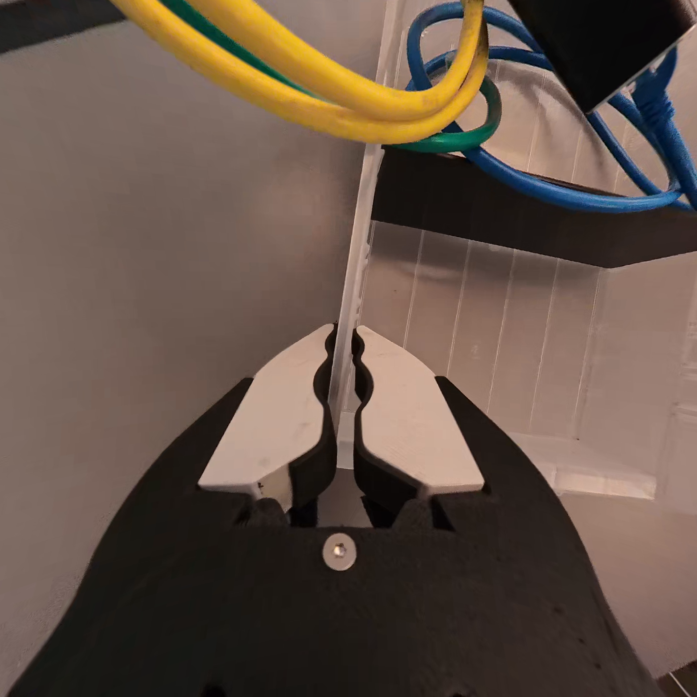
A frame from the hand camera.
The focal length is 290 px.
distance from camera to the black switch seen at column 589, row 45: 0.085 m.
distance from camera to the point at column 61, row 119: 0.179 m.
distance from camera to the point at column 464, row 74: 0.093 m.
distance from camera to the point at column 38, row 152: 0.179 m.
